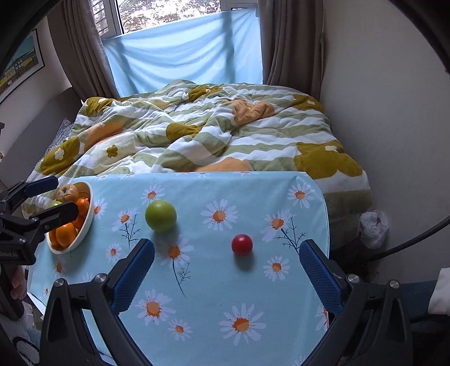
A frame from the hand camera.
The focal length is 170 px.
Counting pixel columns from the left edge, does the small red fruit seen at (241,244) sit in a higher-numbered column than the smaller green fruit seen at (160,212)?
Yes
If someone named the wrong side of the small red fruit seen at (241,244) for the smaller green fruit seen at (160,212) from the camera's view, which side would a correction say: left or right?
Left
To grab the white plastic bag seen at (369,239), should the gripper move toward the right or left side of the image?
Right
